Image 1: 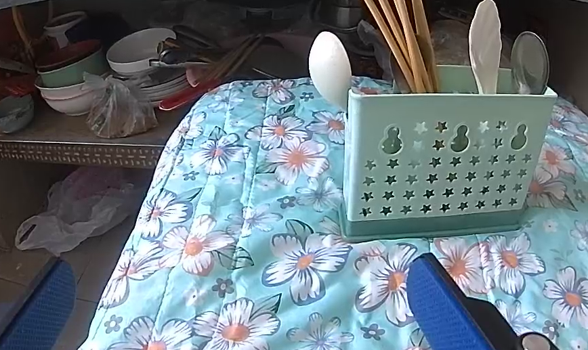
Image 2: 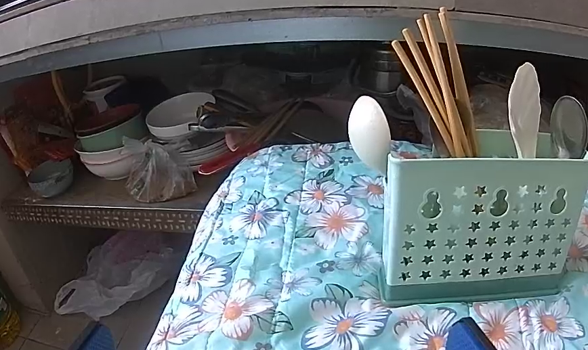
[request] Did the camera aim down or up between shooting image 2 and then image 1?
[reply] down
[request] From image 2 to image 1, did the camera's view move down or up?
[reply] down
